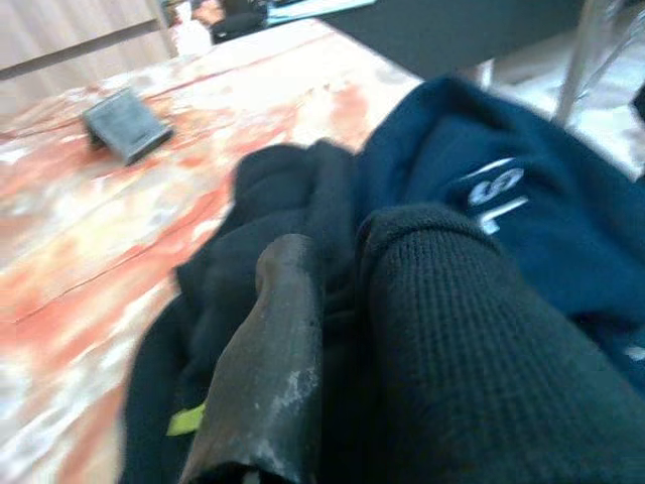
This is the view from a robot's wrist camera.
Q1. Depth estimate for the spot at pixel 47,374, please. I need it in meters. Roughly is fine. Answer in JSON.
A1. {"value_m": 0.20}

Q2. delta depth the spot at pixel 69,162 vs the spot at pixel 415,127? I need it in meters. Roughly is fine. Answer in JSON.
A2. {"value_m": 0.22}

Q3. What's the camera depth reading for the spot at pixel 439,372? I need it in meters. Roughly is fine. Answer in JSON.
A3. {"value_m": 0.07}

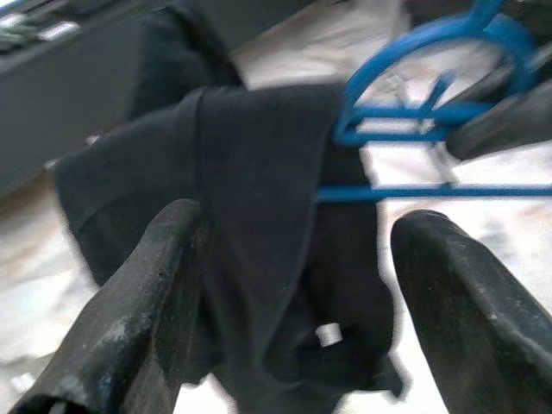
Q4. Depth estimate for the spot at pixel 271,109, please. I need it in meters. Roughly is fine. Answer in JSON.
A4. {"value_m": 0.14}

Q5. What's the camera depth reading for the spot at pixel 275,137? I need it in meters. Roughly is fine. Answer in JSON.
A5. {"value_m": 0.14}

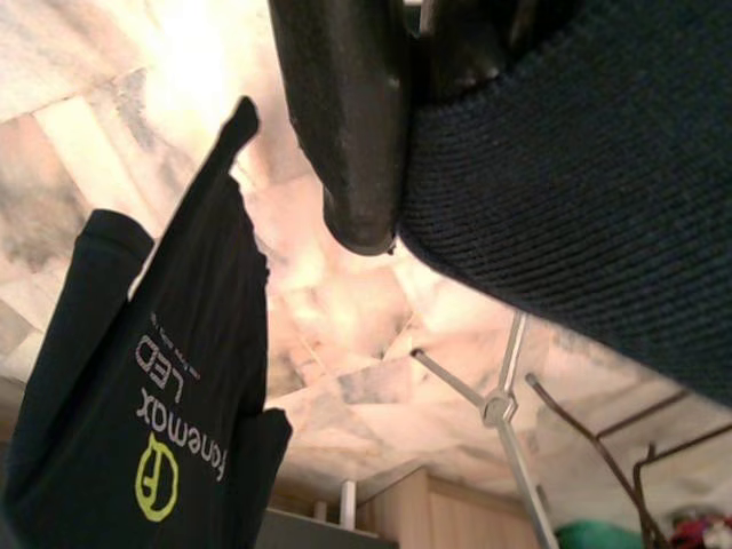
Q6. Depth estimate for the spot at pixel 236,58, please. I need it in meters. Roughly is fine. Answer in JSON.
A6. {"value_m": 0.72}

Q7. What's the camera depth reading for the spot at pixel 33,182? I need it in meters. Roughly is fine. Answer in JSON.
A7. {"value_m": 0.86}

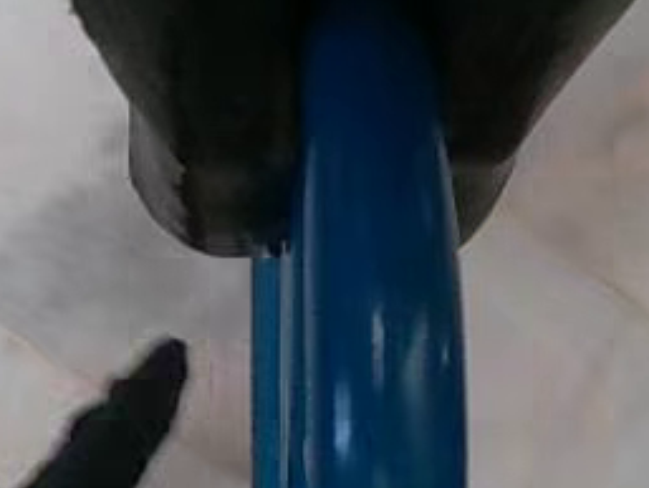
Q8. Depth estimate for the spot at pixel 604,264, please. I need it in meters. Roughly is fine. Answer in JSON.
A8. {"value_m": 0.63}

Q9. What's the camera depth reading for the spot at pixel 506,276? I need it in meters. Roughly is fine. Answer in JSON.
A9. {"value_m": 0.62}

